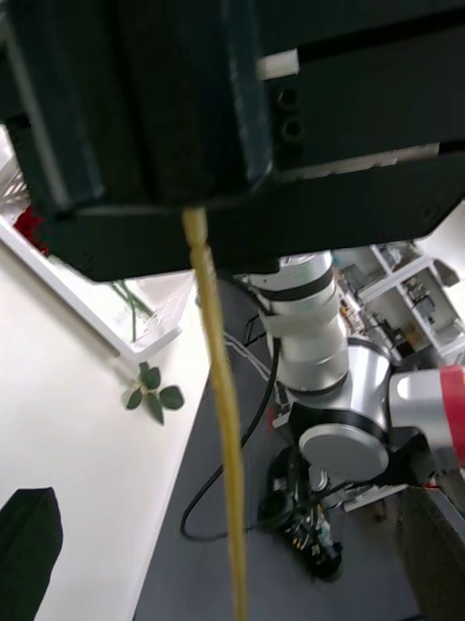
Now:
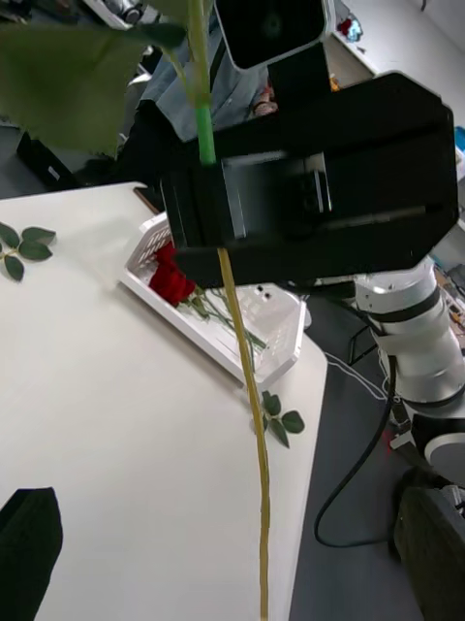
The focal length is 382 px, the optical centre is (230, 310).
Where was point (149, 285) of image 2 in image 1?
[14, 225]
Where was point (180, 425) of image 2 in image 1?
[30, 394]
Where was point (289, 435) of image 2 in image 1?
[165, 411]
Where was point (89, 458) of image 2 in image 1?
out of view
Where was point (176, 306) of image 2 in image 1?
[47, 255]
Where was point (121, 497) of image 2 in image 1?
out of view
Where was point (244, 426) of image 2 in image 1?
[114, 399]
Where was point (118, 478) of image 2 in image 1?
out of view
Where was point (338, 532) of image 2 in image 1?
[213, 506]
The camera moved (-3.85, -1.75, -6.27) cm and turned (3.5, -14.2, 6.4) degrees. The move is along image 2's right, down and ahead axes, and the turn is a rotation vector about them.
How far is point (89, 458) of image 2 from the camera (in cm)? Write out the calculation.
In image 1: out of view, so can't triangulate
Estimated depth ≈ 44.8 cm
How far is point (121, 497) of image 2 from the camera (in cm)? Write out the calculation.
In image 1: out of view, so can't triangulate
Estimated depth ≈ 44.3 cm
